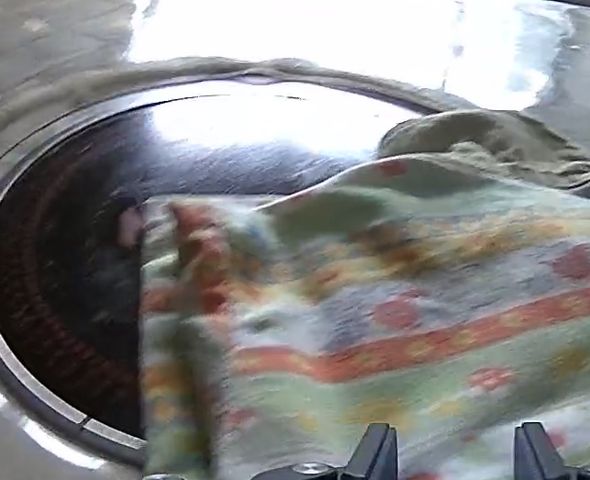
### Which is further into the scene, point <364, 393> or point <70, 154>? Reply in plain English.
That would be point <70, 154>.

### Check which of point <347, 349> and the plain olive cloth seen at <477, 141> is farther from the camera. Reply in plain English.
The plain olive cloth seen at <477, 141>, it's more distant.

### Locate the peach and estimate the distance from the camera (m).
This image doesn't seem to have a peach in it.

